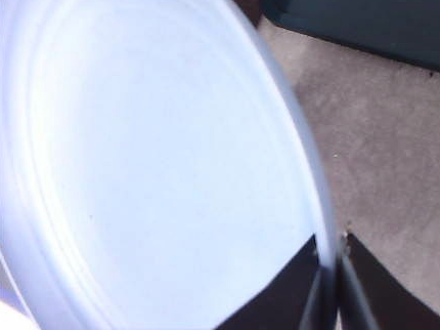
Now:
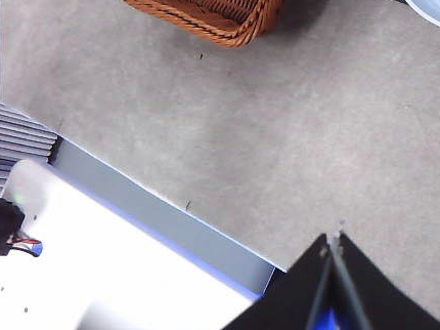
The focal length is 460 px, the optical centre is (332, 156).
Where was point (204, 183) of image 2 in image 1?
hidden
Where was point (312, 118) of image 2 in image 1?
hidden
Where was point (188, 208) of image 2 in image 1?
hidden
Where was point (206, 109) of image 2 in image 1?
hidden
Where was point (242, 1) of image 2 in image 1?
hidden
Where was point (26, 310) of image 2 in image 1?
out of view
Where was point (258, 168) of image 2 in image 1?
hidden
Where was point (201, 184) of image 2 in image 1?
hidden
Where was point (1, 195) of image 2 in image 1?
out of view
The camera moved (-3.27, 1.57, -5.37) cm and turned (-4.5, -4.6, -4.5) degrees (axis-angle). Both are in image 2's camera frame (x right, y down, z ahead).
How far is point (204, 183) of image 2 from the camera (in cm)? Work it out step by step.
Same point in image 1: hidden, so can't triangulate
Estimated depth ≈ 46.6 cm
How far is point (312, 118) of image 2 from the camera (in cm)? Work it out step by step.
Same point in image 1: hidden, so can't triangulate
Estimated depth ≈ 43.1 cm
